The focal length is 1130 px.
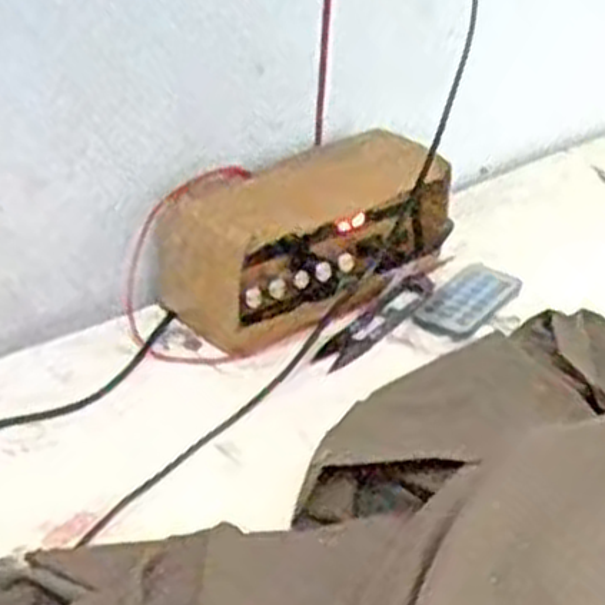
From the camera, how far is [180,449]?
0.584 m

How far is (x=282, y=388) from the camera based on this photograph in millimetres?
633

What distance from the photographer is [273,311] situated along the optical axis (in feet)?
2.209

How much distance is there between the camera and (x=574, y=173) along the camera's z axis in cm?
87.8

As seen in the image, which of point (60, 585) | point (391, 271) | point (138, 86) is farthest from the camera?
point (391, 271)

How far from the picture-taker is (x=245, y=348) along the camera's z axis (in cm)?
66.3

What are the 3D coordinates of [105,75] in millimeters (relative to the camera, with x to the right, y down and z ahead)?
(-103, -119, 603)

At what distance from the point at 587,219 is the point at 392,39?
205 millimetres

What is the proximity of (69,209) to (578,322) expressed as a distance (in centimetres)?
29.7

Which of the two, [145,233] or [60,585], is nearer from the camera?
[60,585]

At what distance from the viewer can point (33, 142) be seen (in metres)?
0.590

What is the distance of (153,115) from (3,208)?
101 mm

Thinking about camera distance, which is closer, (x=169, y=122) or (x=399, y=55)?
(x=169, y=122)

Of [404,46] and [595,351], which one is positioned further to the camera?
[404,46]

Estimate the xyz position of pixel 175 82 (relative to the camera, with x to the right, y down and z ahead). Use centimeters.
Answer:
(-7.1, -12.3, 64.4)

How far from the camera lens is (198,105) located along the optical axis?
0.663m

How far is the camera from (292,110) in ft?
2.353

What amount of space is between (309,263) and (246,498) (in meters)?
0.167

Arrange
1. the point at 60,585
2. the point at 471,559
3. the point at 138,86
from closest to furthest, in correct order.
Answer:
the point at 471,559, the point at 60,585, the point at 138,86

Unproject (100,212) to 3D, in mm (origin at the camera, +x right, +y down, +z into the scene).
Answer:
(-114, -51, 648)

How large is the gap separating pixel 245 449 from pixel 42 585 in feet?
0.517

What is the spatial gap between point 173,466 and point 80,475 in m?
0.047

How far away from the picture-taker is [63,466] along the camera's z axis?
56.6 centimetres
